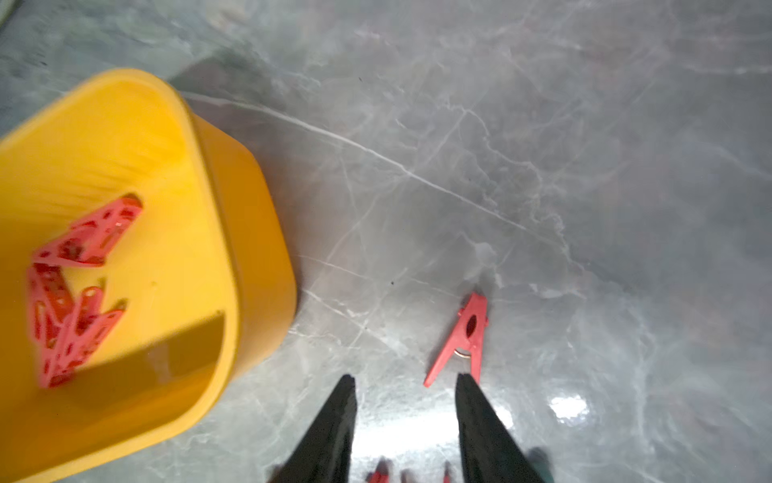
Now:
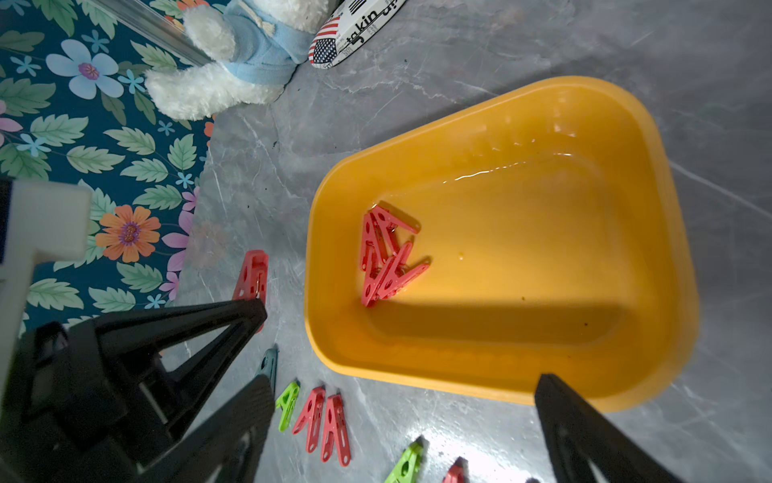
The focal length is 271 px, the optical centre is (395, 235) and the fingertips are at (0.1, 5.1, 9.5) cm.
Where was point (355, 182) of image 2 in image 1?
out of view
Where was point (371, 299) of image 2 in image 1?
[54, 376]
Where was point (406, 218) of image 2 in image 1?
[87, 260]
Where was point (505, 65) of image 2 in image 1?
[150, 52]
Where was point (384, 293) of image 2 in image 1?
[66, 361]
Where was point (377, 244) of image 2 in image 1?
[50, 301]
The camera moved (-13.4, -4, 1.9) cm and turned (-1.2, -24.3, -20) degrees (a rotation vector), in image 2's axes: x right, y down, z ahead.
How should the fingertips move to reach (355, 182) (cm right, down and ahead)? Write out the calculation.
Match in image 1: out of view, so can't triangulate
Depth by eye ~ 25.8 cm
Right of the camera ~ -3.9 cm
Down from the camera ~ -4.7 cm
From the fingertips = (right, down, depth) - fingertips = (-3.9, -4.7, 25.8) - (0.1, 5.1, 9.5) = (-4.0, -9.8, 16.3) cm
Between the fingers? no
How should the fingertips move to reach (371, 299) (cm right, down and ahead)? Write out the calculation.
Match in image 1: (54, 376)
Lens distortion: small
With the camera's turn undone = (54, 376) rotated by (1.2, 24.3, 20) degrees = (240, 257)
Parallax in x = 240 - 371 = -131 px
Pixels from centre = 240 - 395 = -155 px
Depth = (focal length * move right - pixels from centre * move ahead) / parallax = (271 * (-13.4) - (-155) * 1.9) / (-131) = (-3631.4 - (-294.5)) / (-131) = -3336.9 / (-131) = 25.5 cm
Right of the camera ~ -2.3 cm
Down from the camera ~ 5.6 cm
From the fingertips = (right, down, depth) - fingertips = (-2.3, 5.6, 25.5) - (0.1, 5.1, 9.5) = (-2.4, 0.5, 16.0) cm
Between the fingers? no
